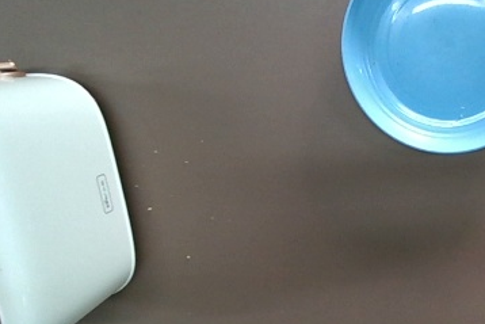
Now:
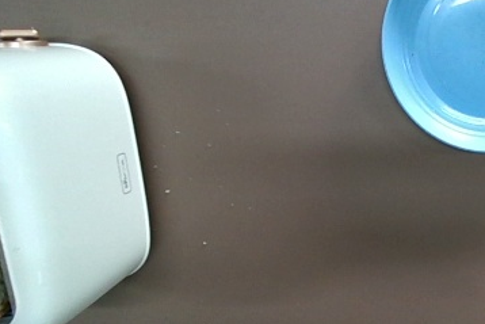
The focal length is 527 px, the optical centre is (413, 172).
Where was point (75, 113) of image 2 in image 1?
[51, 139]
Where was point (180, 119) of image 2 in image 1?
[157, 139]
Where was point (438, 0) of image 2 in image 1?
[394, 10]
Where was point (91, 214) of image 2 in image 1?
[72, 234]
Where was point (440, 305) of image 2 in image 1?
[420, 305]
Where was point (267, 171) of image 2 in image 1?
[243, 184]
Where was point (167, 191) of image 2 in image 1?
[149, 209]
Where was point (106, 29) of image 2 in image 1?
[81, 57]
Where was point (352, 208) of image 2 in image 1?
[328, 214]
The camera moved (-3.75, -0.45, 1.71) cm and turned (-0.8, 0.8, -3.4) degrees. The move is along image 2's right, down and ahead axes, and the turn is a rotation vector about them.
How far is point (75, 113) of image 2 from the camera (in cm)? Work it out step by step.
Match in image 1: (51, 139)
Lens distortion: small
Without the rotation = (51, 139) rotated by (0.8, -0.8, 3.4) degrees = (42, 109)
Disparity in x = 42 - 75 = -33 px
Pixels from centre = 42 - 413 = -371 px
Depth = (focal length × move right - pixels from centre × move ahead) / disparity = (527 × (-3.75) - (-371) × 1.71) / (-33) = (-1976.25 - (-634.41)) / (-33) = -1341.84 / (-33) = 40.7 cm
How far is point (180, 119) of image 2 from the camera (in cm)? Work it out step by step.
Match in image 1: (157, 139)
Lens distortion: small
Without the rotation = (157, 139) rotated by (0.8, -0.8, 3.4) degrees = (150, 116)
Disparity in x = 150 - 180 = -30 px
Pixels from centre = 150 - 413 = -263 px
Depth = (focal length × move right - pixels from centre × move ahead) / disparity = (527 × (-3.75) - (-263) × 1.71) / (-30) = (-1976.25 - (-449.73)) / (-30) = -1526.52 / (-30) = 50.9 cm
